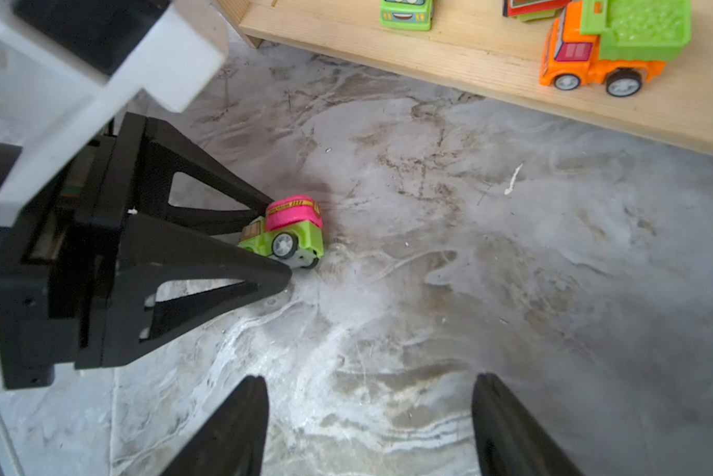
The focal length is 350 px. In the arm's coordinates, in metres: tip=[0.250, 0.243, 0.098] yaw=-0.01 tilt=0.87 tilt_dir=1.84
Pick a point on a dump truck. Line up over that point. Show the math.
Dump truck: pixel (615, 36)
Going straight down, the gripper lands at: (424, 368)
Error right in the picture ≈ 0.090 m
Error up in the picture ≈ 0.118 m
Picture right, in the arm's axes = (cos(yaw), sin(yaw)) = (cos(-0.01), sin(-0.01)) = (1.000, -0.010)
Picture up, in the arm's axes = (-sin(yaw), cos(yaw)) = (0.010, 1.000)
Move = error right × picture right + error up × picture up = 0.090 × (1.000, -0.010) + 0.118 × (0.010, 1.000) = (0.091, 0.117) m
Target = tip + move = (0.250, 0.243) + (0.091, 0.117) = (0.341, 0.360) m
Distance to move = √(0.091² + 0.117²) = 0.148 m
Lined up before moving (within 0.02 m)? 0.148 ≥ 0.02, so no
